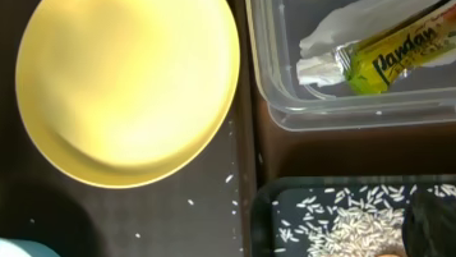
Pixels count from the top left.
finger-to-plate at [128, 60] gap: 0.248 m
